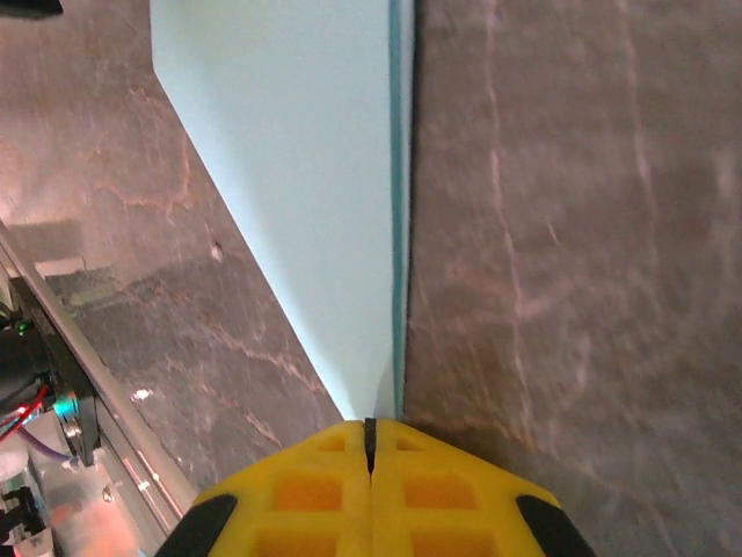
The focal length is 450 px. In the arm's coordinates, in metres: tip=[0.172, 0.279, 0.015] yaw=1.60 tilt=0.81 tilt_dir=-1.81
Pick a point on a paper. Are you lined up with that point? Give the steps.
Paper: at (313, 174)
Where the gripper would land if lowered vertically: (383, 441)
Gap right in the image ≈ -0.018 m
Gap up in the image ≈ 0.055 m
Image right, in the arm's axes = (cos(yaw), sin(yaw)) = (cos(1.60), sin(1.60)) = (-0.029, 1.000)
Image up, in the arm's axes = (-sin(yaw), cos(yaw)) = (-1.000, -0.029)
Move = gap right × image right + gap up × image up = -0.018 × (-0.029, 1.000) + 0.055 × (-1.000, -0.029) = (-0.054, -0.020) m
Goal = tip + move = (0.172, 0.279) + (-0.054, -0.020) = (0.118, 0.259) m
Length of the move = √((-0.054)² + (-0.020)²) = 0.058 m
Lined up (within 0.02 m)? 0.058 ≥ 0.02, so no
